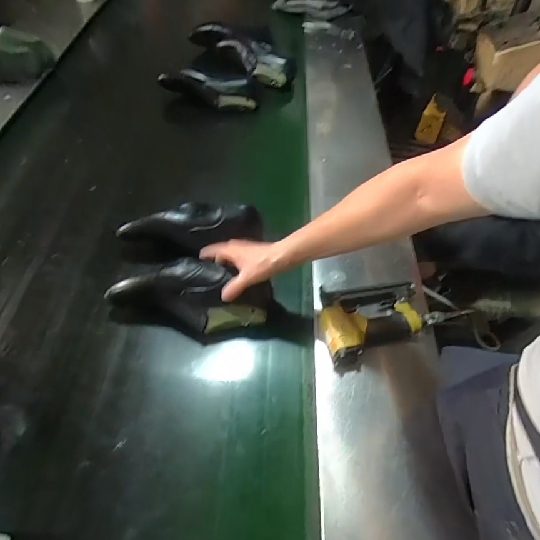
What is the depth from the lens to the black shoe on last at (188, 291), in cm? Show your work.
Opposite edges: (129, 277), (264, 322)
Real size across the view ≈ 24.9 cm
Size in the image = √((264 − 129)² + (322 − 277)²) = 142 px
Focal length ≈ 350 px
Depth = focal length × real size ÷ size in the image = 350 × 24.9 ÷ 142 = 61.4 cm
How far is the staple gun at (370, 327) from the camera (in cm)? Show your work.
Opposite edges: (318, 325), (424, 325)
Real size across the view ≈ 19.0 cm
Size in the image = 424 − 318 = 106 px
Depth = focal length × real size ÷ size in the image = 350 × 19.0 ÷ 106 = 62.7 cm
